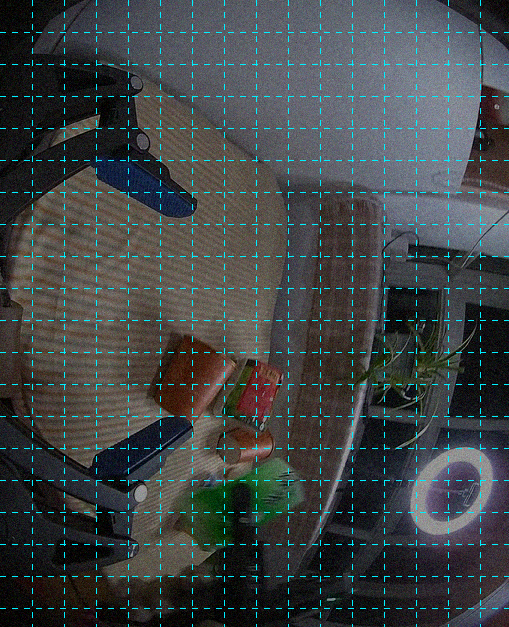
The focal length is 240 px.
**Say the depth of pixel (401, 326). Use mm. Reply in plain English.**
1066 mm.

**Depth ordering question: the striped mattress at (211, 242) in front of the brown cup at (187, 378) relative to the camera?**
no

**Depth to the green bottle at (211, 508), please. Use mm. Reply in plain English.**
Its depth is about 152 mm.

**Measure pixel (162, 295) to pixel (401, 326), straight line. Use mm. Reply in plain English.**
1156 mm

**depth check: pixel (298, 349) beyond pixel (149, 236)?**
yes

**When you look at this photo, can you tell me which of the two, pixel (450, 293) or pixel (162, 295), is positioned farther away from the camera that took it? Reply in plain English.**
Pixel (450, 293) is the more distant one.

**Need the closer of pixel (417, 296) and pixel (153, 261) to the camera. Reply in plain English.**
Closer: pixel (153, 261)

